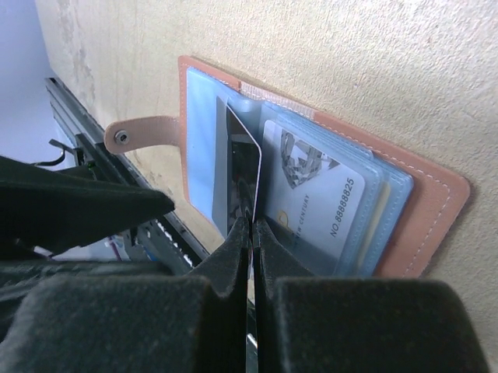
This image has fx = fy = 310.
**Quick sanity check: is the white VIP card located at (313, 193) closer than 0.019 m to the end effector tips?**
no

